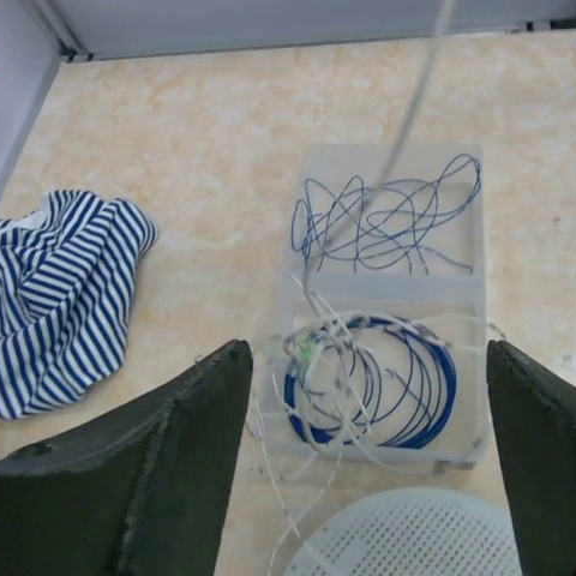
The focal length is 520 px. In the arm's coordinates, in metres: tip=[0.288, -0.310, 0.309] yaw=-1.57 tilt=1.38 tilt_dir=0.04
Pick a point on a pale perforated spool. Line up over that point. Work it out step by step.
Pale perforated spool: at (413, 531)
Spot straight below the gripper: (434, 494)
Error right in the image ≈ -0.011 m
Error up in the image ≈ -0.030 m
Image right, in the arm's axes = (cos(yaw), sin(yaw)) = (cos(-1.57), sin(-1.57)) = (0.001, -1.000)
Image up, in the arm's axes = (-sin(yaw), cos(yaw)) = (1.000, 0.001)
Move = error right × image right + error up × image up = -0.011 × (0.001, -1.000) + (-0.030) × (1.000, 0.001) = (-0.030, 0.011) m
Target = tip + move = (0.288, -0.310) + (-0.030, 0.011) = (0.258, -0.299) m
Distance to move = √((-0.030)² + 0.011²) = 0.032 m
Lined up before the move (within 0.02 m)? 0.032 ≥ 0.02, so no
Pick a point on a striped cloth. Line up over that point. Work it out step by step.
Striped cloth: at (24, 297)
Spot straight below the gripper: (434, 494)
Error right in the image ≈ -0.359 m
Error up in the image ≈ 0.165 m
Image right, in the arm's axes = (cos(yaw), sin(yaw)) = (cos(-1.57), sin(-1.57)) = (0.001, -1.000)
Image up, in the arm's axes = (-sin(yaw), cos(yaw)) = (1.000, 0.001)
Move = error right × image right + error up × image up = -0.359 × (0.001, -1.000) + 0.165 × (1.000, 0.001) = (0.165, 0.359) m
Target = tip + move = (0.288, -0.310) + (0.165, 0.359) = (0.453, 0.049) m
Distance to move = √(0.165² + 0.359²) = 0.395 m
Lined up before the move (within 0.02 m)? 0.395 ≥ 0.02, so no
